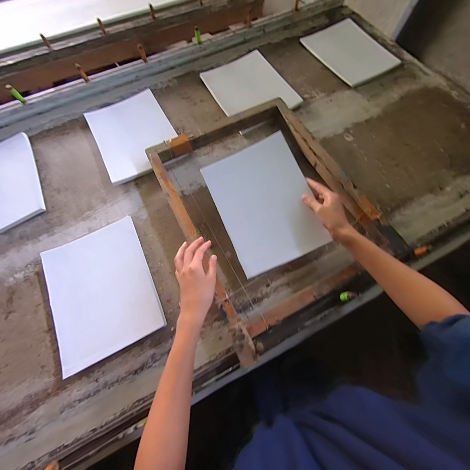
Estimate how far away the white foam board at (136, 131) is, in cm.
60.2
